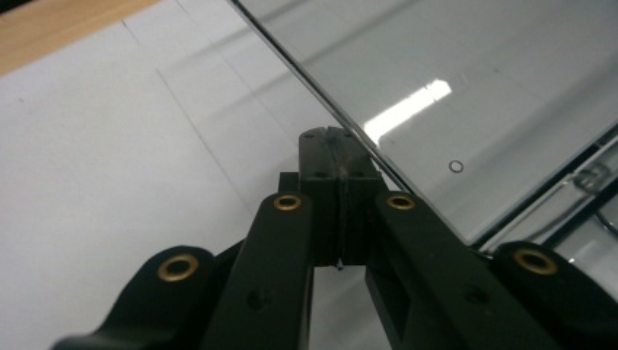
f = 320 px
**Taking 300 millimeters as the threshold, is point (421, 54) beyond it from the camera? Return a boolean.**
false

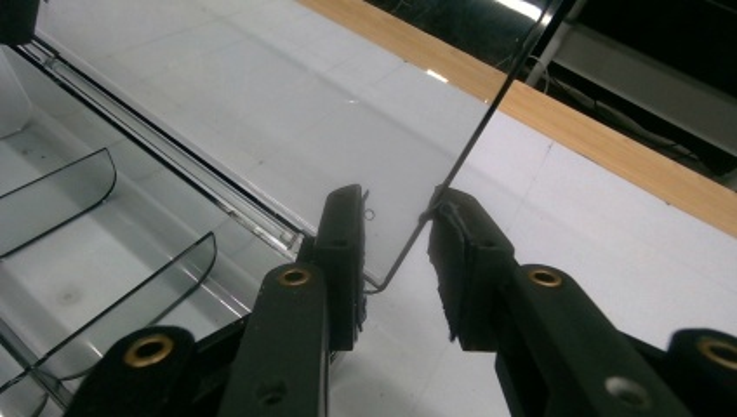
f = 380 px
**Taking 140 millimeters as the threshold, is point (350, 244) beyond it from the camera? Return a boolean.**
false

